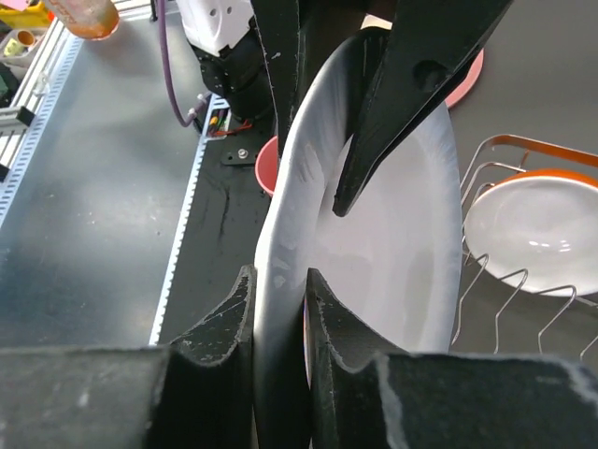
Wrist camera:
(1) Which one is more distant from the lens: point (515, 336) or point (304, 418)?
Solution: Point (515, 336)
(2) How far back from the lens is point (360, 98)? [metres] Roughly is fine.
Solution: 0.12 meters
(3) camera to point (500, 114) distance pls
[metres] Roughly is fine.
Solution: 0.43 meters
